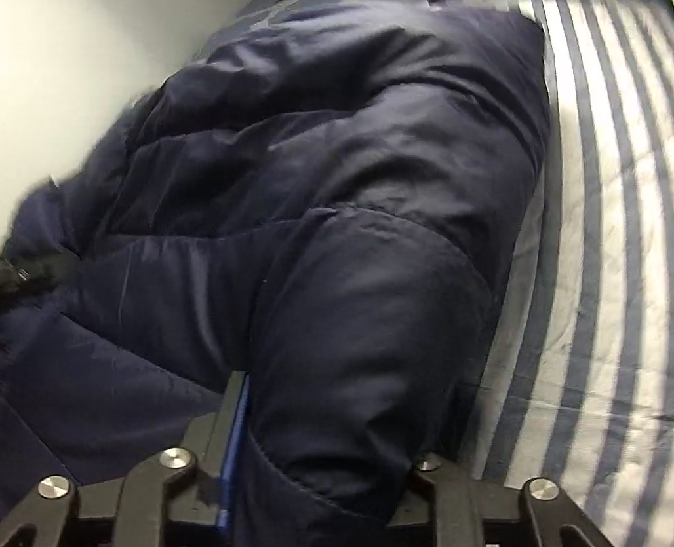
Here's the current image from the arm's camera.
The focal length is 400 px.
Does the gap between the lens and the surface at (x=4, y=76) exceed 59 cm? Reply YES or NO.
NO
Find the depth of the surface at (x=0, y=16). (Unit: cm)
About 26.9 cm from the camera.
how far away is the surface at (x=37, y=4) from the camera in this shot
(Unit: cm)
Roughly 30.3 cm.
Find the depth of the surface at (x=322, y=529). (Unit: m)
0.070 m from the camera.
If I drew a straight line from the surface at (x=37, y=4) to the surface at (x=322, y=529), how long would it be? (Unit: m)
~0.566 m
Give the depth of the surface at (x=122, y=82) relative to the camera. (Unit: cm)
Close to 43.7 cm.
